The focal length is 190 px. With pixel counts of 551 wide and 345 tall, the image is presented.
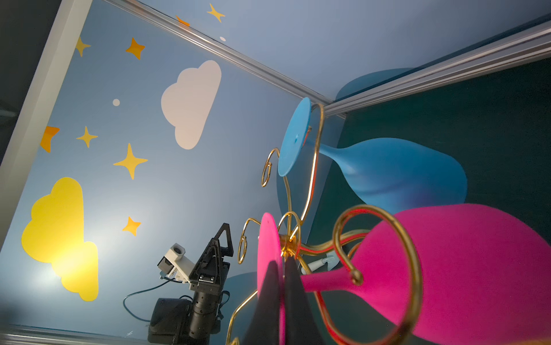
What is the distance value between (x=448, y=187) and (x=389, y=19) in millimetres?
313

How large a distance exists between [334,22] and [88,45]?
0.750m

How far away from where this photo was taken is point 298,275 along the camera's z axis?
0.080 metres

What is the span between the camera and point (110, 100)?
2.086 feet

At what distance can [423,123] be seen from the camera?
0.454 m

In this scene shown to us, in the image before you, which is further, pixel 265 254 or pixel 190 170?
pixel 190 170

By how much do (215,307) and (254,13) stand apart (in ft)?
2.078

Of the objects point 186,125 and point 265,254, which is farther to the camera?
point 186,125

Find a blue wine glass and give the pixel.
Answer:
(387, 173)

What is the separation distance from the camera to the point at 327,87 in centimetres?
69.0

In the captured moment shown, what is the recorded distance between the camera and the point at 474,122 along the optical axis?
0.355 metres

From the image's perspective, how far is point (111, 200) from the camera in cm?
65.8

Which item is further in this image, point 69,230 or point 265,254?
point 69,230

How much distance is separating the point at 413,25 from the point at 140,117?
78.4cm

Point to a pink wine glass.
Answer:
(465, 269)

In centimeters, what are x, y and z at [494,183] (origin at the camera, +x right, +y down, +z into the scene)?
(34.2, 3.8, 30.4)

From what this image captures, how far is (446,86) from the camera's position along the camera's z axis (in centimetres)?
42.9

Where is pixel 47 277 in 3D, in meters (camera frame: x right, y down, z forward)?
(-0.748, 0.363, 0.630)

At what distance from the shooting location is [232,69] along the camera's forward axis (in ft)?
2.374
